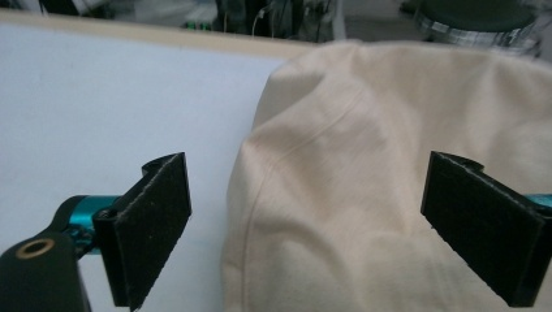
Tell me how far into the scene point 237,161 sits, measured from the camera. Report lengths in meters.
0.136 m

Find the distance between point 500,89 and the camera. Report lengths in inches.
6.4 in

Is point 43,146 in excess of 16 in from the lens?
nope

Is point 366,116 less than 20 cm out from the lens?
yep

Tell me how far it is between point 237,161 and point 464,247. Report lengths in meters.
0.094 m

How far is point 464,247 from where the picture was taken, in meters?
0.082 m

